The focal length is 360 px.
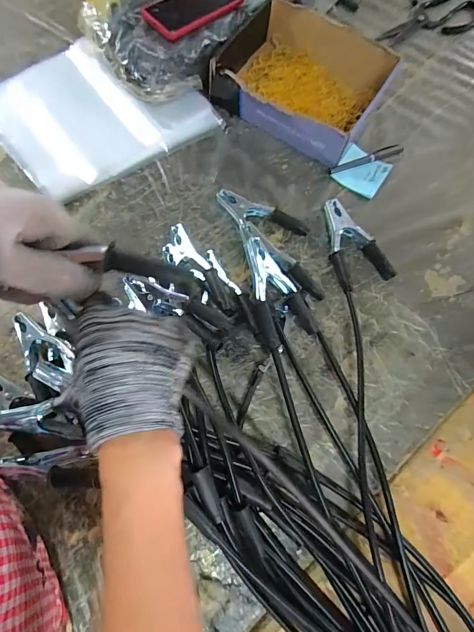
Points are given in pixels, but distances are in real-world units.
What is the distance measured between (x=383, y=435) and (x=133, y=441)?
0.383 meters

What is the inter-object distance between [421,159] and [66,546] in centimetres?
76.6

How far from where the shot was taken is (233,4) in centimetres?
61.2

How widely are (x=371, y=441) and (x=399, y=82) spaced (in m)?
0.610

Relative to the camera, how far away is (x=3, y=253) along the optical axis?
201mm

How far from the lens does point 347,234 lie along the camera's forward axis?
56.3 cm

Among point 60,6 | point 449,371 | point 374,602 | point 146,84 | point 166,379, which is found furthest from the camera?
point 60,6

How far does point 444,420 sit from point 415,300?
172 millimetres

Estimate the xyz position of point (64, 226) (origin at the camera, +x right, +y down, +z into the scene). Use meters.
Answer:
(-0.112, -0.058, 0.227)

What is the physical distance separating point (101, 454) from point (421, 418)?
43.9 cm

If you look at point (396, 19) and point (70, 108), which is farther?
point (396, 19)

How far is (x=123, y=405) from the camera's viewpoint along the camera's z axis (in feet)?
0.716

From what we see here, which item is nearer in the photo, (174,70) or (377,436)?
(377,436)

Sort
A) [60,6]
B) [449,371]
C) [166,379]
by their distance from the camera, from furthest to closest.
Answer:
[60,6] > [449,371] > [166,379]

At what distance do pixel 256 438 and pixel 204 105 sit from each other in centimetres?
54.2

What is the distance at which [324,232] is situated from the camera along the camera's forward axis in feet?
1.856

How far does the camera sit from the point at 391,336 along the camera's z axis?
52.7cm

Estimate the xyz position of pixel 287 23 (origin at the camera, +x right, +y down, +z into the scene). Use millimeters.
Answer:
(82, -496, 641)

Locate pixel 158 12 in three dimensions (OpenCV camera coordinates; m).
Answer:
(-0.128, -0.486, 0.590)

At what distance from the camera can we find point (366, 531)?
1.461ft

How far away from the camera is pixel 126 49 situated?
582 mm

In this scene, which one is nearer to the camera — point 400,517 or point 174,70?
point 400,517

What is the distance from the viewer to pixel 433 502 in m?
0.464
